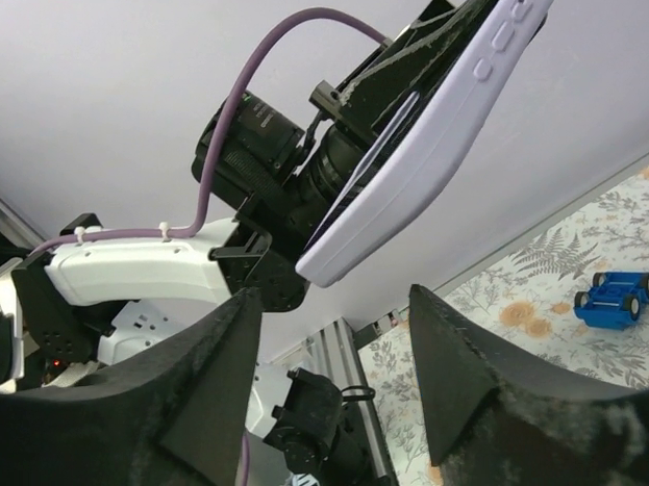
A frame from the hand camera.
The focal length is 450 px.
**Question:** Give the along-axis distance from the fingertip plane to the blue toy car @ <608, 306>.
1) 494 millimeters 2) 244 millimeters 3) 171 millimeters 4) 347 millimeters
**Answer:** 3

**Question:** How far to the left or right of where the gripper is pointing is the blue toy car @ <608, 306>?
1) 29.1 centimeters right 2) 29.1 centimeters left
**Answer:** 1

